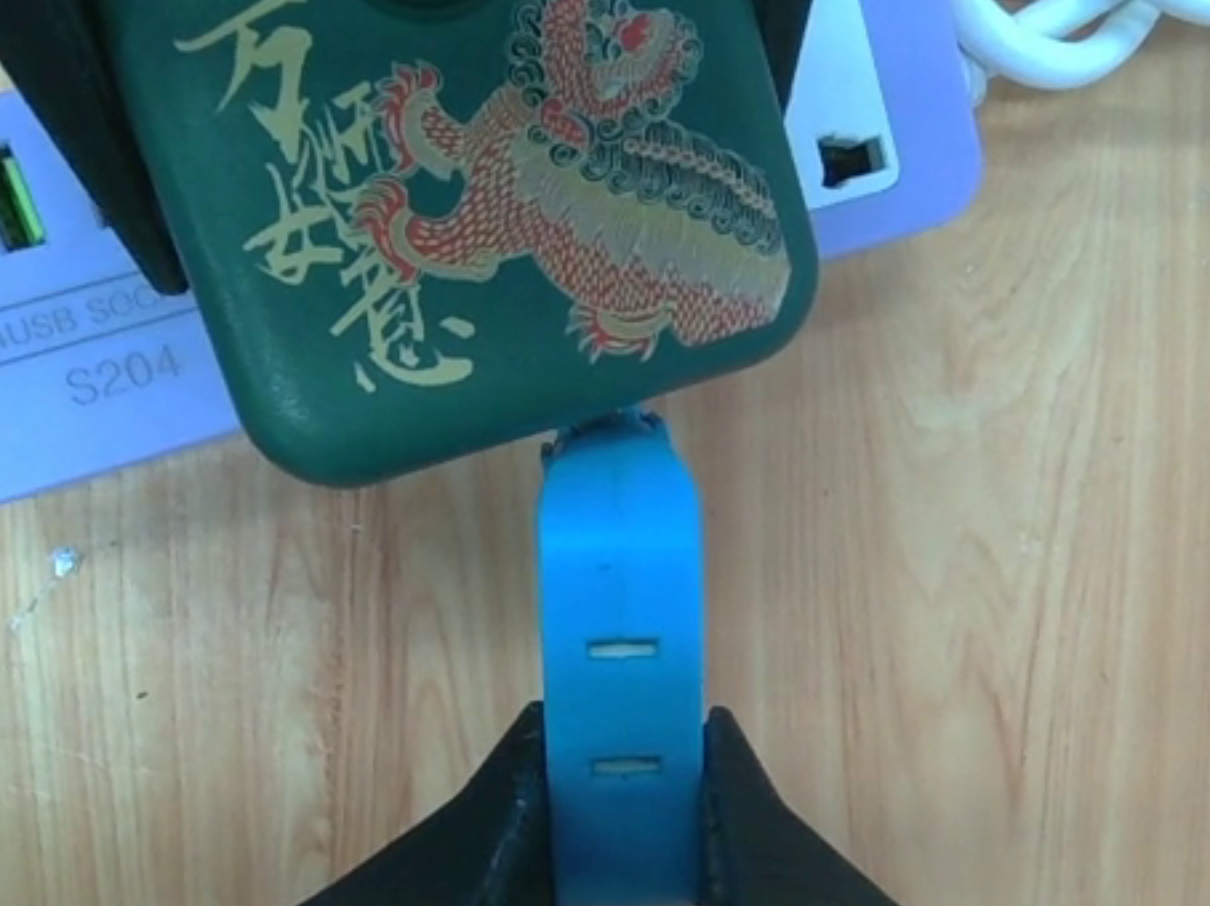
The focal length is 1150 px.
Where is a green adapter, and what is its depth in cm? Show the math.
Location: (462, 137)
Opposite edges: (171, 233), (766, 62)
Apparent size = sqrt((766 - 171)**2 + (233 - 62)**2) = 619 px
Actual size ~ 5.5 cm
Depth = focal length * actual size / apparent size = 1150 * 5.5 / 619 = 10.2 cm
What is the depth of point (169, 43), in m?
0.094
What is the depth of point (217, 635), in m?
0.186
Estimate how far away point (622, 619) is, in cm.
11.5
